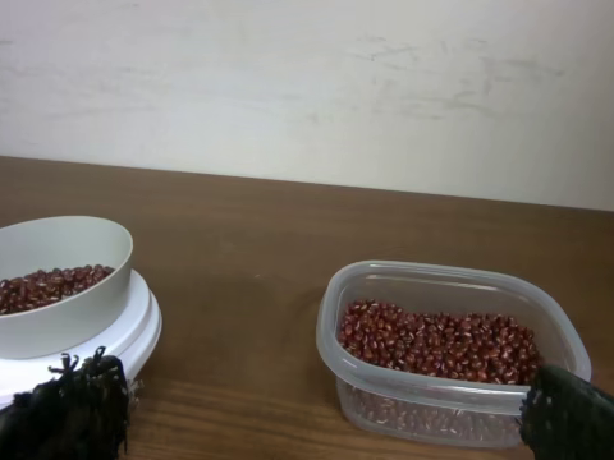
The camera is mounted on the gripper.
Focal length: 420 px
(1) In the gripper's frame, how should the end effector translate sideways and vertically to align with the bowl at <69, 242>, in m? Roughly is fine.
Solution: left by 0.21, down by 0.07
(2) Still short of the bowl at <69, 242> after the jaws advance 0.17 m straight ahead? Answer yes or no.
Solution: Yes.
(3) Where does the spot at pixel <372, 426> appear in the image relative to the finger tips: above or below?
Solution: Below.
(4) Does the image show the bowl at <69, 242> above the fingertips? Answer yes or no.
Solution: Yes.
